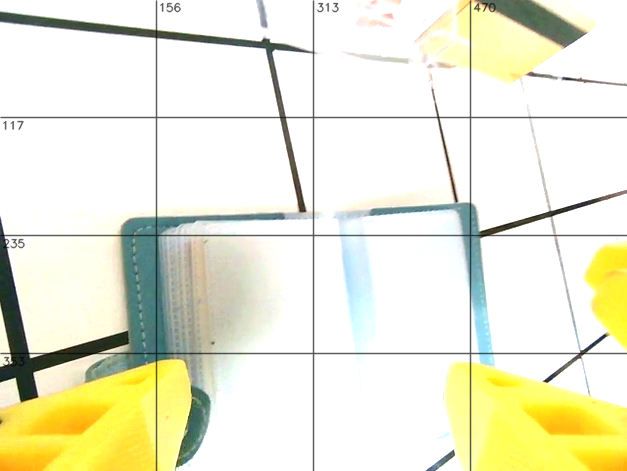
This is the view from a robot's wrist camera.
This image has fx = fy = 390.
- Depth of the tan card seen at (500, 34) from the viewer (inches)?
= 8.0
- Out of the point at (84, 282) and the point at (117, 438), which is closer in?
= point at (117, 438)
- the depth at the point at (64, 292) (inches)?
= 4.4
